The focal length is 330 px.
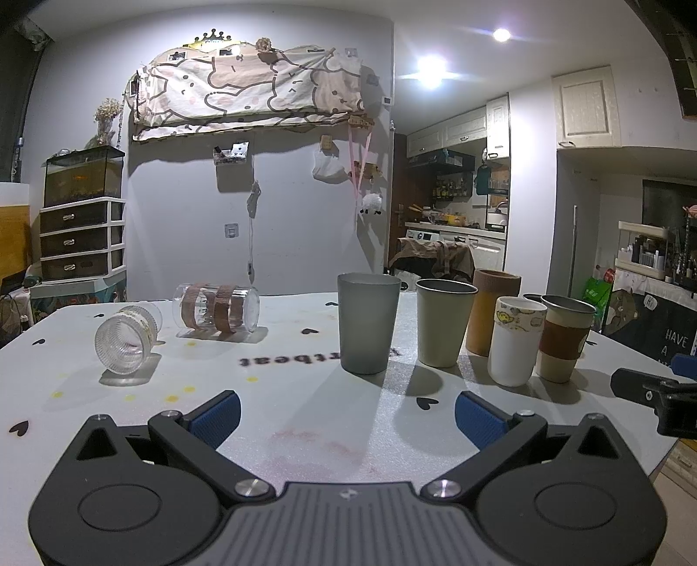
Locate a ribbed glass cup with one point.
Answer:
[126, 339]

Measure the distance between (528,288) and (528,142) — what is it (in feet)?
3.09

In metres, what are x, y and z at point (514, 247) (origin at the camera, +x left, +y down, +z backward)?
(-1.088, -0.458, -1.901)

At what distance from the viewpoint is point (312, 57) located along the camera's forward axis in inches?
40.31

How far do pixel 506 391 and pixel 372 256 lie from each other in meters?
1.09

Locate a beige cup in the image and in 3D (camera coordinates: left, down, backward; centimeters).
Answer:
[443,321], at (-11.5, 0.5, -38.2)

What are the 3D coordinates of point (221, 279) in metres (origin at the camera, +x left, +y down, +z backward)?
(0.507, -0.154, -1.227)

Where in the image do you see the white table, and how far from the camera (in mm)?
[305, 417], 293 mm

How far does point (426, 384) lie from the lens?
36.3 cm

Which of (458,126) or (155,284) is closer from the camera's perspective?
(155,284)

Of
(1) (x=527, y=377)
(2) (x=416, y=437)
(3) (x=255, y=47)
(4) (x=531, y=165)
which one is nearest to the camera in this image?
(2) (x=416, y=437)

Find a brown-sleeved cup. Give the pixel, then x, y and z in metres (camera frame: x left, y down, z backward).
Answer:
[563,338], at (-0.264, 0.025, -0.336)

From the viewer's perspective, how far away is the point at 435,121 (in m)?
2.61

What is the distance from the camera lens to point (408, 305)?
0.69 m

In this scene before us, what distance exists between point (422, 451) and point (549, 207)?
1.88m

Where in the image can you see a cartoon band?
(517,318)

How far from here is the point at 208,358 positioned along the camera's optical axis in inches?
15.67

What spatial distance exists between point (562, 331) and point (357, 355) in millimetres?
255

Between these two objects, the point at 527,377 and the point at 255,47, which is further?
the point at 255,47

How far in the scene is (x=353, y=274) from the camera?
0.39 meters

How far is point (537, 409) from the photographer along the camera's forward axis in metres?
0.30

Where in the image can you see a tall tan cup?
[490, 315]

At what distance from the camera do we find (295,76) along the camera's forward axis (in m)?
1.03
